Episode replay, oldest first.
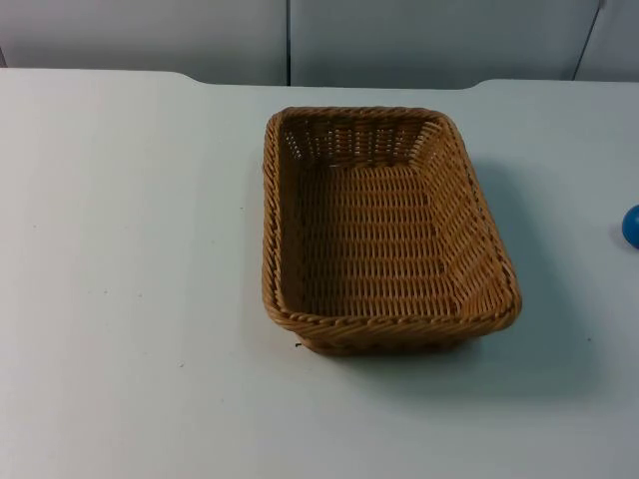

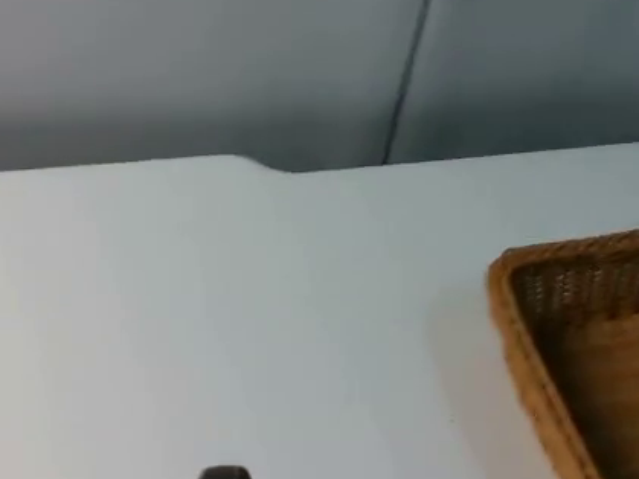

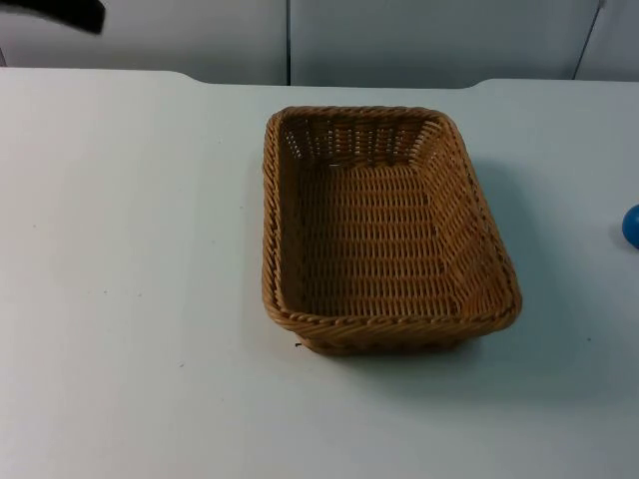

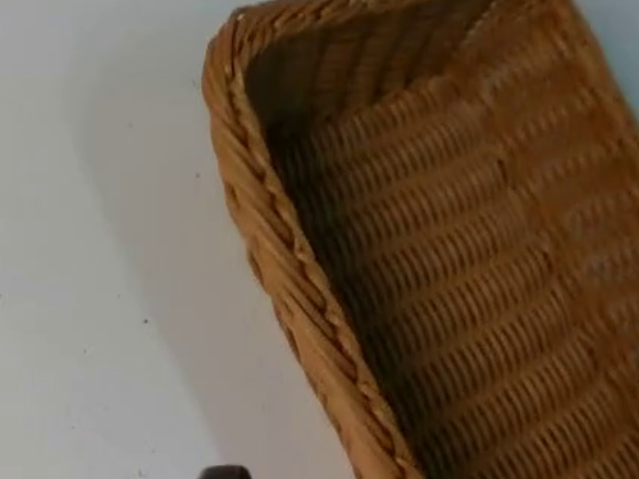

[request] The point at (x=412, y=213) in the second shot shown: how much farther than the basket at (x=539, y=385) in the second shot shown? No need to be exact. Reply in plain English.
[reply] The point at (x=412, y=213) in the second shot shown is farther from the camera than the basket at (x=539, y=385) in the second shot shown by 18 cm.
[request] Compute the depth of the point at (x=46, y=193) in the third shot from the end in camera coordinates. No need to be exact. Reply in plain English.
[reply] The estimated depth of the point at (x=46, y=193) in the third shot from the end from the camera is 73 cm.
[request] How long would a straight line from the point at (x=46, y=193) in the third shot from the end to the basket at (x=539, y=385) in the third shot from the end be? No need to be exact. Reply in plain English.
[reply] A string stretched from the point at (x=46, y=193) in the third shot from the end to the basket at (x=539, y=385) in the third shot from the end would measure 40 cm.
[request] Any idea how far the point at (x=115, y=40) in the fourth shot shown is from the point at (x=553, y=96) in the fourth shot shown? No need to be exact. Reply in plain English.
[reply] The distance of the point at (x=115, y=40) in the fourth shot shown from the point at (x=553, y=96) in the fourth shot shown is about 19 cm.
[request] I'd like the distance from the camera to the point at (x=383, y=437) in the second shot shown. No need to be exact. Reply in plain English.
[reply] The photo places the point at (x=383, y=437) in the second shot shown at a depth of 61 cm.
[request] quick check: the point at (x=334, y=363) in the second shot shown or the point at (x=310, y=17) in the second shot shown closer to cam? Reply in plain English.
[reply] The point at (x=334, y=363) in the second shot shown and the point at (x=310, y=17) in the second shot shown differ in depth, and the closer of them is the point at (x=334, y=363) in the second shot shown.
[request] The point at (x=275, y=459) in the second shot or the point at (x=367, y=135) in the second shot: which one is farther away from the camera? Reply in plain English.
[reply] Between the point at (x=275, y=459) in the second shot and the point at (x=367, y=135) in the second shot, the greater distance from the camera belongs to the point at (x=367, y=135) in the second shot.
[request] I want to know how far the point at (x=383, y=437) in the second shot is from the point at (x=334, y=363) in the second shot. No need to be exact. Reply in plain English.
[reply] The vector from the point at (x=383, y=437) in the second shot to the point at (x=334, y=363) in the second shot has a length of 6 cm.
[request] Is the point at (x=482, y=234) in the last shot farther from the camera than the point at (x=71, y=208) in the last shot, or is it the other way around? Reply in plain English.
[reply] Out of the point at (x=482, y=234) in the last shot and the point at (x=71, y=208) in the last shot, the one further from the camera is the point at (x=482, y=234) in the last shot.
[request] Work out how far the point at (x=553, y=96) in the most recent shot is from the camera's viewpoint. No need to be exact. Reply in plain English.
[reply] The range from the camera to the point at (x=553, y=96) in the most recent shot is 42 cm.
